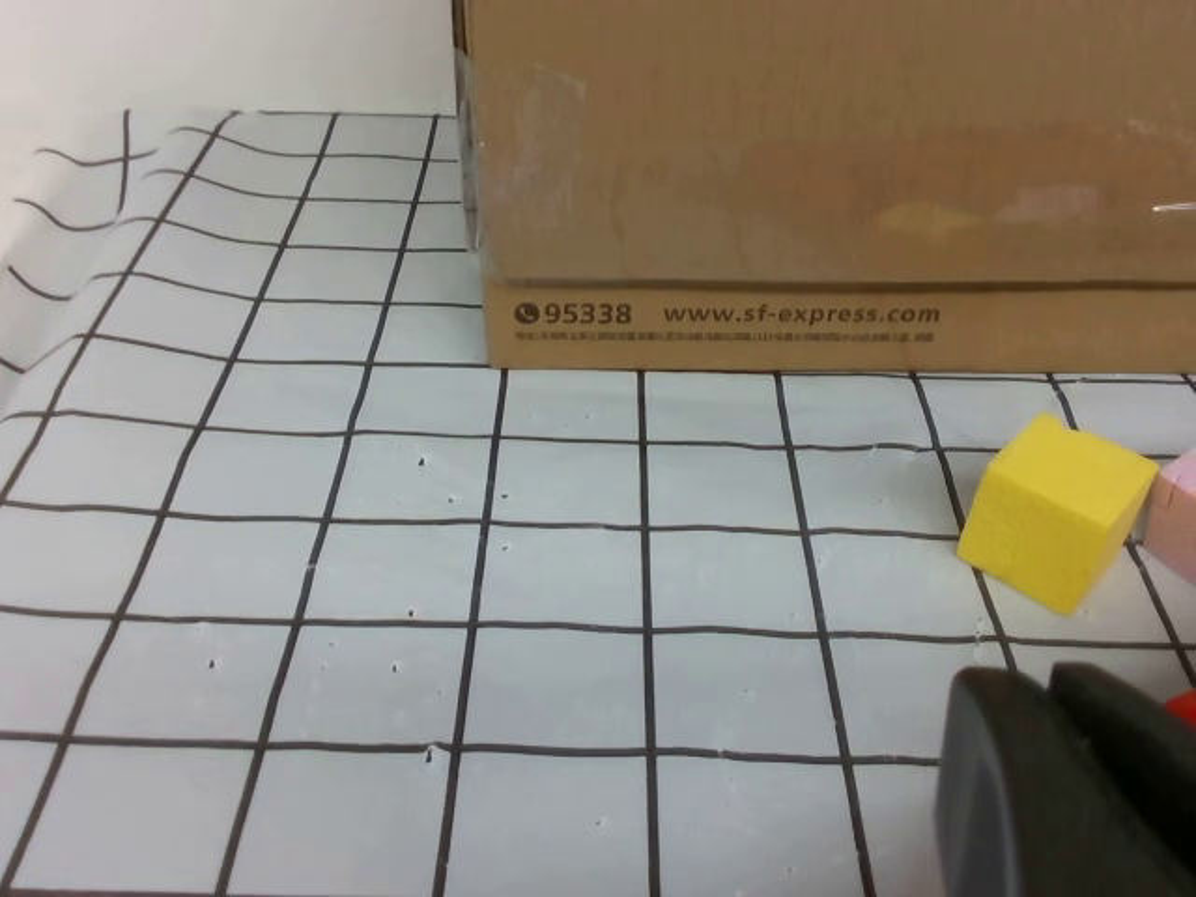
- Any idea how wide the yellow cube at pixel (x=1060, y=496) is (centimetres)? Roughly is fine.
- Somewhere near 5 cm.
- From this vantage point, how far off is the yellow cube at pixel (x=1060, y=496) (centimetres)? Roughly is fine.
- It's roughly 32 cm from the lens.
